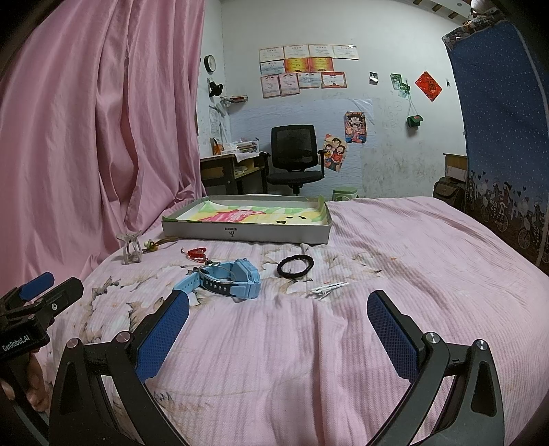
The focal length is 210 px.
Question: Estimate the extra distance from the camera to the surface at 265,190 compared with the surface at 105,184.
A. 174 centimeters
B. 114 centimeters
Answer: A. 174 centimeters

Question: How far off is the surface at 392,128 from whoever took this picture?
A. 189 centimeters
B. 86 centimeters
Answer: A. 189 centimeters

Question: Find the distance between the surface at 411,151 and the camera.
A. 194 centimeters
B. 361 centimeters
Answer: A. 194 centimeters

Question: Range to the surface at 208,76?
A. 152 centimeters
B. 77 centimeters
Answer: A. 152 centimeters

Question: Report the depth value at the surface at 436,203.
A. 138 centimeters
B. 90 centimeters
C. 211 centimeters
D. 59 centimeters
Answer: D. 59 centimeters

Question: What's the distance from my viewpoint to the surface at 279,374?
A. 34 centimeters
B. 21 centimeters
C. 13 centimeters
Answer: C. 13 centimeters

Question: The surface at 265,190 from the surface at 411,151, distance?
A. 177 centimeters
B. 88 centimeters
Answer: A. 177 centimeters

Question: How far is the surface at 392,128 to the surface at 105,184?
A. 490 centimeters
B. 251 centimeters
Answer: B. 251 centimeters

